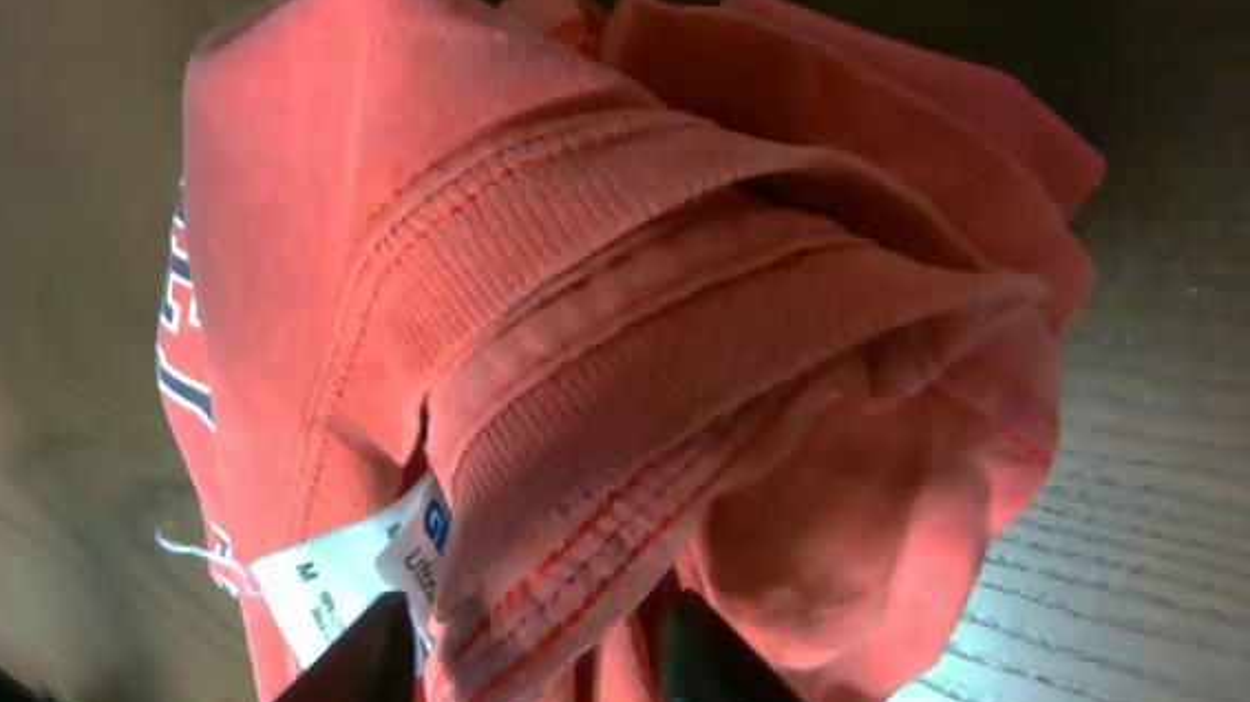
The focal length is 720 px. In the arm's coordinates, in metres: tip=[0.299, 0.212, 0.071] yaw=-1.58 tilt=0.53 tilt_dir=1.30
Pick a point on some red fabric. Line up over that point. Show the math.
Red fabric: at (692, 257)
Where the gripper would land: (535, 648)
Offset right in the image ≈ 0.016 m
Offset up in the image ≈ 0.051 m
Image right, in the arm's axes = (cos(yaw), sin(yaw)) = (cos(-1.58), sin(-1.58)) = (-0.009, -1.000)
Image up, in the arm's axes = (-sin(yaw), cos(yaw)) = (1.000, -0.009)
Move = offset right · image right + offset up · image up = 0.016 · (-0.009, -1.000) + 0.051 · (1.000, -0.009) = (0.051, -0.016) m
Goal = tip + move = (0.299, 0.212) + (0.051, -0.016) = (0.350, 0.196) m
Distance to move = √(0.051² + (-0.016)²) = 0.053 m
Lined up before moving (within 0.02 m)? 0.053 ≥ 0.02, so no
